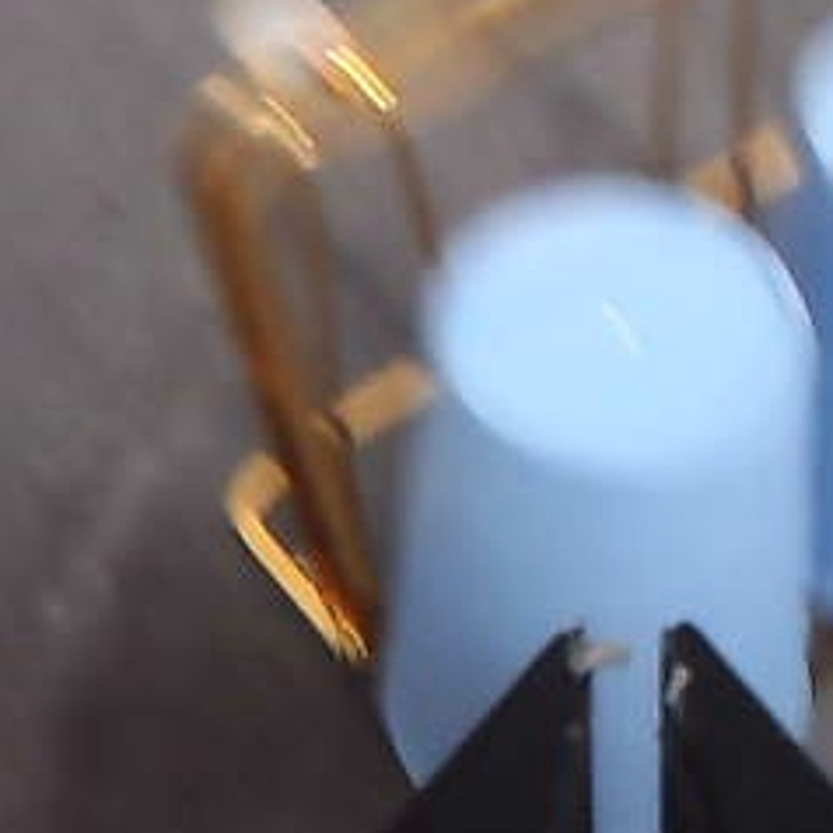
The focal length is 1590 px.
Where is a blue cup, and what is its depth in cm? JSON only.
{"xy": [614, 439], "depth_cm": 22.4}
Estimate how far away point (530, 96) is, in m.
0.472
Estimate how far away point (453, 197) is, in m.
0.449
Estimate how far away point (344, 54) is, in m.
0.239
